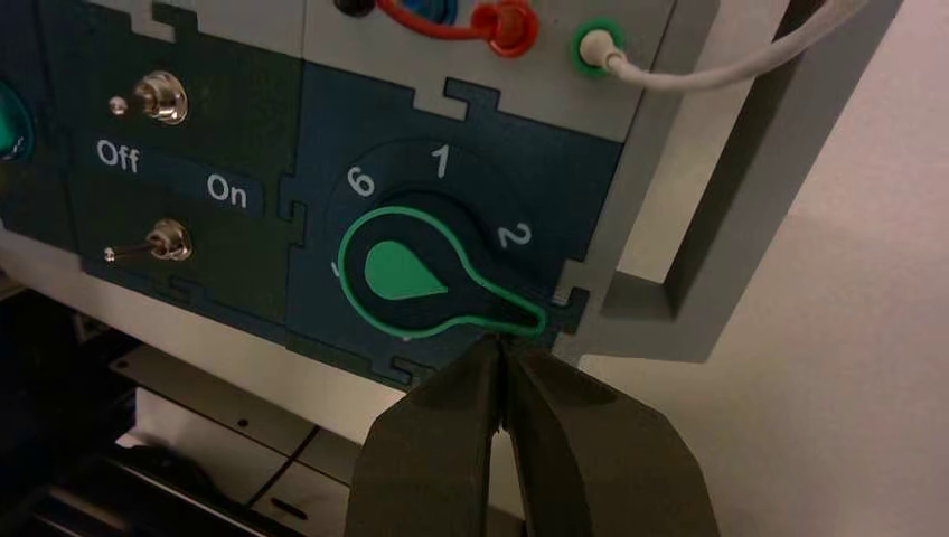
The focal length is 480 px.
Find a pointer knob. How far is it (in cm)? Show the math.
Pixel: (410, 275)
Edges: (381, 330), (484, 247)
Size in pixels = √((484 − 381)² + (330 − 247)²) = 132 px
Actual size ≈ 4.1 cm
Depth = focal length × actual size / size in pixels = 480 × 4.1 / 132 = 14.9 cm
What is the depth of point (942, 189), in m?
0.18
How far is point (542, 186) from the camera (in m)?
0.14
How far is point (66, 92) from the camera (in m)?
0.17
